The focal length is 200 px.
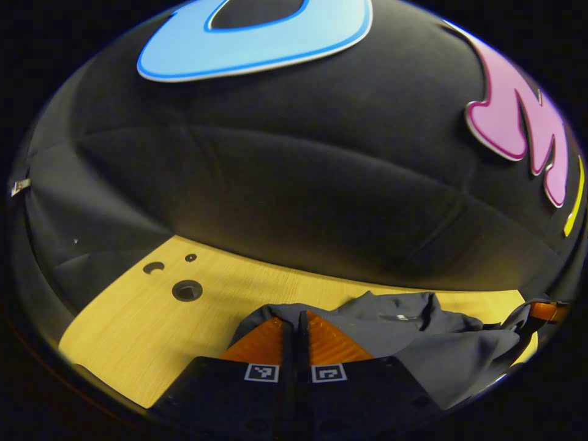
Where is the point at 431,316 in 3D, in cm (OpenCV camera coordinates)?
(23.9, 18.7, 23.9)

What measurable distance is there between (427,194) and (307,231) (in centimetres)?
15.7

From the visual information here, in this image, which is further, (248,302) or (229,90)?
(248,302)

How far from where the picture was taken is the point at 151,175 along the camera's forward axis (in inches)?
9.50

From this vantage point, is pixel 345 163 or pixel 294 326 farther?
pixel 345 163

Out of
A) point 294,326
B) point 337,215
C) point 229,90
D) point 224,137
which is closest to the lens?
point 294,326

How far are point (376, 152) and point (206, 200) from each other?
0.734 ft

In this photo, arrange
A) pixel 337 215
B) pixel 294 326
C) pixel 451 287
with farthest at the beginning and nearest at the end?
pixel 451 287, pixel 337 215, pixel 294 326

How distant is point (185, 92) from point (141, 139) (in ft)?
0.381

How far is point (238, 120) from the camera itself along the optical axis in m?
0.166

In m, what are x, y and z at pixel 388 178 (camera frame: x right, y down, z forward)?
(0.093, -0.048, 0.175)

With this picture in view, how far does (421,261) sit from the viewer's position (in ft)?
0.798

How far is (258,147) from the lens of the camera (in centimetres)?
18.5

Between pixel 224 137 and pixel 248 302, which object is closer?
pixel 224 137

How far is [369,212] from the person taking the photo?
209 millimetres

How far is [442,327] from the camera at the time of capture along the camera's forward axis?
8.62 inches

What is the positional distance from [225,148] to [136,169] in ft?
0.634

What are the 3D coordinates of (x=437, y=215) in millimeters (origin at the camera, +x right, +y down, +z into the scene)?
(167, -8, 185)

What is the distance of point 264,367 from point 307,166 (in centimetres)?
18.6

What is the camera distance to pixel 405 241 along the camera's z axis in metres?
0.224

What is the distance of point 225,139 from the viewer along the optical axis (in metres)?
0.183

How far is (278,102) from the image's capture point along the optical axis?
0.147 m

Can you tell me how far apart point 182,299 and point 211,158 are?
0.249 metres
